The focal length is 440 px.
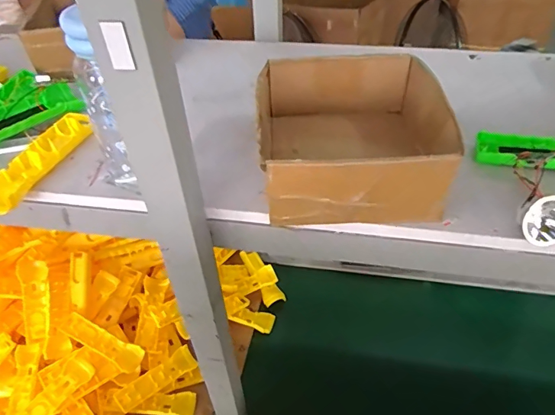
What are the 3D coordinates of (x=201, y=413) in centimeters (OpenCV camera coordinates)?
(-14.5, 39.5, 79.9)

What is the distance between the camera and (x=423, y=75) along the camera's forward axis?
49.7 centimetres

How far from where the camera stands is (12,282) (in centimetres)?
85.1

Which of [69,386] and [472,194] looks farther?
[69,386]

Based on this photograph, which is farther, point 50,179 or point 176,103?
point 50,179

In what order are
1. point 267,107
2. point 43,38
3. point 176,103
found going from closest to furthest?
point 176,103 → point 267,107 → point 43,38

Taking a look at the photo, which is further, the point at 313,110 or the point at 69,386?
the point at 69,386

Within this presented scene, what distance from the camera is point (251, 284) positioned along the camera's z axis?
1.015 meters

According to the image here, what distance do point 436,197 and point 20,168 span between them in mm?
437

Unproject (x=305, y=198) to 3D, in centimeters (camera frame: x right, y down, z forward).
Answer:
(2.5, -0.6, 39.2)

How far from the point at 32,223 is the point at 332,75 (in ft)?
1.264

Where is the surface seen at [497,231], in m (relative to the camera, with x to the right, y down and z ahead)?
(0.200, 0.023, 0.397)

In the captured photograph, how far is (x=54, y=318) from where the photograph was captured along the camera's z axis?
2.729 ft

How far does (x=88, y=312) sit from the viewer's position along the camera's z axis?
878 millimetres

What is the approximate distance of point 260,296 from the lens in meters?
1.019

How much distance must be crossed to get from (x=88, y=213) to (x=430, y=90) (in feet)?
1.269

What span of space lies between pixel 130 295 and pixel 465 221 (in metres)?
0.732

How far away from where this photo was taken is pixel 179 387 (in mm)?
837

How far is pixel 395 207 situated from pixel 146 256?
0.702 m

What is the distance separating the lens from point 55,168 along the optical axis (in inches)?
19.50

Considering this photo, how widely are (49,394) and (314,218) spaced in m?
0.644

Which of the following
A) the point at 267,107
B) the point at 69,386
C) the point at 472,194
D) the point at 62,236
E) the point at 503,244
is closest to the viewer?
the point at 503,244

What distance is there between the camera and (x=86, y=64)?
0.390 meters
